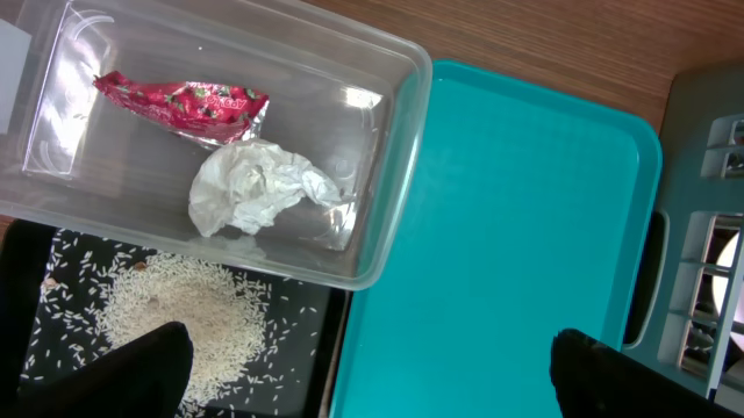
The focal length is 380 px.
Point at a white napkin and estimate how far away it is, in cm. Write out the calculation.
Location: (254, 180)
Edges: (188, 208), (311, 164)
Apparent span = √((311 - 188)² + (208 - 164)²) = 131 px
Physical span ≈ 10.6 cm
Depth = focal length · physical span / apparent span = 380 · 10.6 / 131 = 30.7 cm
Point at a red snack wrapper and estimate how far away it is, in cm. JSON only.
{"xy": [213, 114], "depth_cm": 32.8}
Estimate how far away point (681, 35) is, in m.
0.432
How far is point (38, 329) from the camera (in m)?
0.326
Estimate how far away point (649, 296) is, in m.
0.398
